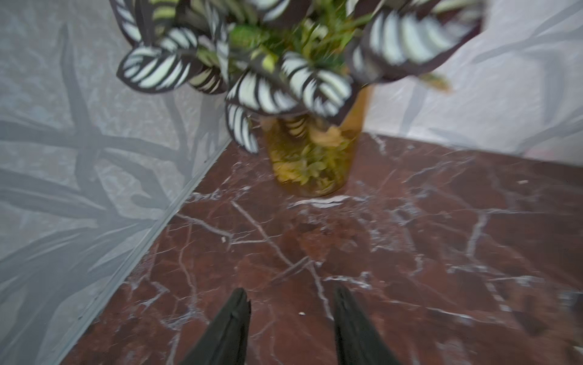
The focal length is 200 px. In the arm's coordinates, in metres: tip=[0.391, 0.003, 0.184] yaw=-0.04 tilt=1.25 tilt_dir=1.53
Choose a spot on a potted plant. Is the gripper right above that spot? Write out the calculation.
Potted plant: pixel (284, 63)
Going straight down, the gripper lands at: (289, 351)
Error right in the image ≈ -0.004 m
Error up in the image ≈ 0.129 m
Image right, in the arm's axes = (cos(yaw), sin(yaw)) = (cos(-0.04), sin(-0.04)) = (0.999, -0.040)
Image up, in the arm's axes = (-sin(yaw), cos(yaw)) = (0.040, 0.999)
Move = error right * image right + error up * image up = -0.004 * (0.999, -0.040) + 0.129 * (0.040, 0.999) = (0.001, 0.129) m
New position = tip + move = (0.391, 0.003) + (0.001, 0.129) = (0.392, 0.132) m
Distance to move = sqrt(0.001^2 + 0.129^2) = 0.129 m
Lined up (within 0.02 m)? 0.129 >= 0.02, so no
